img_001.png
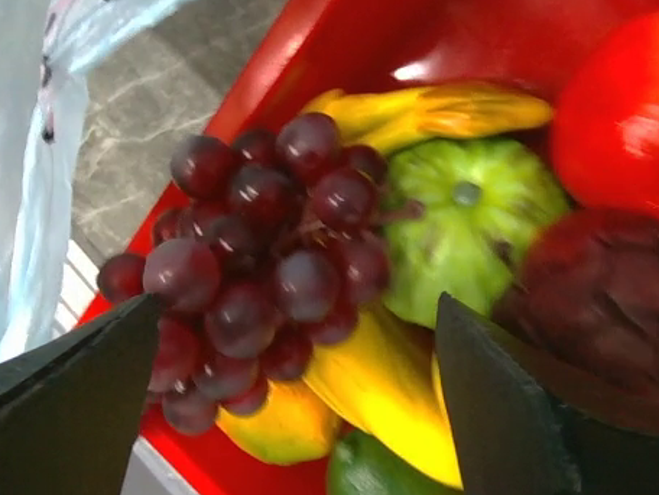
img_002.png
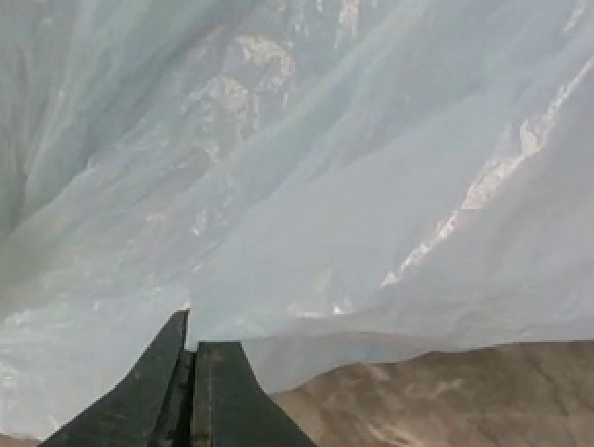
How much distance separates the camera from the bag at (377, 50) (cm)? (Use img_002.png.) 24.1 centimetres
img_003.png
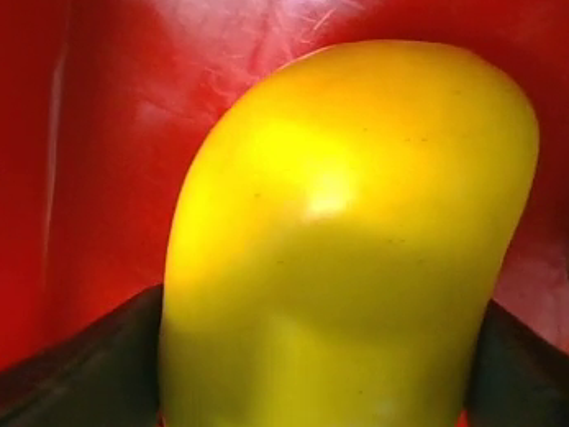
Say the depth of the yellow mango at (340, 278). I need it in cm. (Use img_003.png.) 10.2 centimetres
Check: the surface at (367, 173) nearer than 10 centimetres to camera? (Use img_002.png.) No
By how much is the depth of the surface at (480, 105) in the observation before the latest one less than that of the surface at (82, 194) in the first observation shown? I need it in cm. 11.3 centimetres
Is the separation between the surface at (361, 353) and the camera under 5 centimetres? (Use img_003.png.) No
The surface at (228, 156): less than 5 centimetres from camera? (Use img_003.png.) No
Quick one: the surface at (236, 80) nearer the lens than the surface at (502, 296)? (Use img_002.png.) No
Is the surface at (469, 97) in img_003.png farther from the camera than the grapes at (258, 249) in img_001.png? No
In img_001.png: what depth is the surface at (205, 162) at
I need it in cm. 17.5 centimetres
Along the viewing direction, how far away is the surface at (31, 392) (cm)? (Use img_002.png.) 27.8 centimetres
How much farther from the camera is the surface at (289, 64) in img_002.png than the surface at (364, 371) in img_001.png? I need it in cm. 3.4 centimetres
